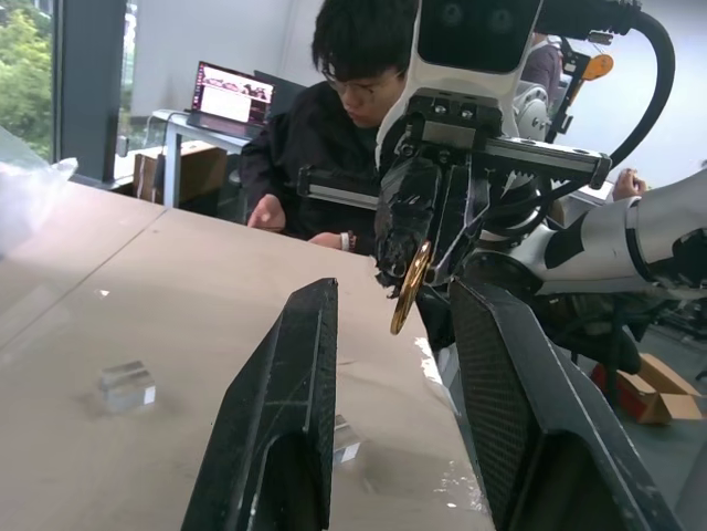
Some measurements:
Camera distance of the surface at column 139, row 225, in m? Around 0.569 meters.
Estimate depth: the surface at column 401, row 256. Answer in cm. Somewhere near 11.9 centimeters.
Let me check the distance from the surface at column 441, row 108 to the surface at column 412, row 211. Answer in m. 0.064 meters
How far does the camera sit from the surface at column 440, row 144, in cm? Roughly 16.4 centimeters from the viewpoint.
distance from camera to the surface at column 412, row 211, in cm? Approximately 12.5 centimeters.
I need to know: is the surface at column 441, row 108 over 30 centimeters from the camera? No
